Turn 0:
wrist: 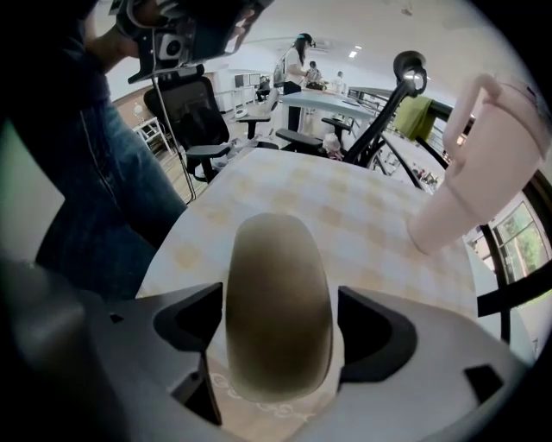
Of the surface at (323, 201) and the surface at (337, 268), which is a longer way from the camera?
The surface at (323, 201).

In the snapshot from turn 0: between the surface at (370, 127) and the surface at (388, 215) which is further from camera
The surface at (370, 127).

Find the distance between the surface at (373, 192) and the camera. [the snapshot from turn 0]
Approx. 20.7 cm.

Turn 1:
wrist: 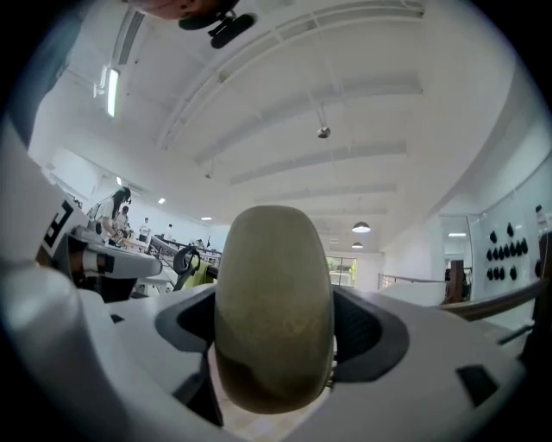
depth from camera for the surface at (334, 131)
Approx. 230.5 cm.

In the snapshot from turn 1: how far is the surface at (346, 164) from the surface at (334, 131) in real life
Approx. 106.0 cm.

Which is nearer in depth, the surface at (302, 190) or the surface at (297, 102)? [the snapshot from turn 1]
The surface at (297, 102).

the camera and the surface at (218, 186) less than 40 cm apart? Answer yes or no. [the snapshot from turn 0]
Yes.

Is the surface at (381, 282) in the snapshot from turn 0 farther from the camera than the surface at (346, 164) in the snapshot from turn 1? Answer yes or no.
No.

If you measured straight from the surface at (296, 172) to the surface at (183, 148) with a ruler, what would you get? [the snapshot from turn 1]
Approx. 352.8 cm.

